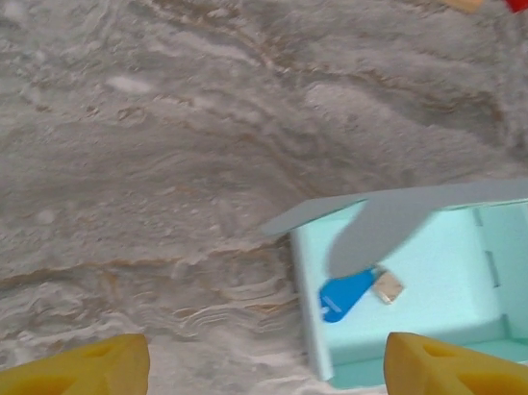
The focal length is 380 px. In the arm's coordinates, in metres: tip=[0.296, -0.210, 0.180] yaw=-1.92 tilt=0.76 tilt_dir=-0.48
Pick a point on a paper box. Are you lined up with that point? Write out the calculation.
Paper box: pixel (448, 299)
Where the gripper would land if lowered vertically: (237, 341)
Offset right in the image ≈ 0.150 m
Offset up in the image ≈ 0.028 m
Image right, in the arm's axes = (cos(yaw), sin(yaw)) = (cos(-1.92), sin(-1.92)) = (-0.342, -0.940)
Image up, in the arm's axes = (-sin(yaw), cos(yaw)) = (0.940, -0.342)
Move = offset right * image right + offset up * image up = 0.150 * (-0.342, -0.940) + 0.028 * (0.940, -0.342) = (-0.025, -0.151) m
Goal = tip + move = (0.296, -0.210) + (-0.025, -0.151) = (0.271, -0.361) m
Distance to move = sqrt((-0.025)^2 + (-0.151)^2) = 0.153 m
Lined up (within 0.02 m)? 0.153 >= 0.02, so no
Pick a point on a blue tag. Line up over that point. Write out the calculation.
Blue tag: pixel (342, 296)
Where the gripper would land if lowered vertically: (237, 341)
Offset right in the image ≈ 0.070 m
Offset up in the image ≈ 0.029 m
Image right, in the arm's axes = (cos(yaw), sin(yaw)) = (cos(-1.92), sin(-1.92)) = (-0.342, -0.940)
Image up, in the arm's axes = (-sin(yaw), cos(yaw)) = (0.940, -0.342)
Move = offset right * image right + offset up * image up = 0.070 * (-0.342, -0.940) + 0.029 * (0.940, -0.342) = (0.003, -0.076) m
Goal = tip + move = (0.296, -0.210) + (0.003, -0.076) = (0.299, -0.286) m
Distance to move = sqrt(0.003^2 + (-0.076)^2) = 0.076 m
Lined up before the move (within 0.02 m)? 0.076 >= 0.02, so no
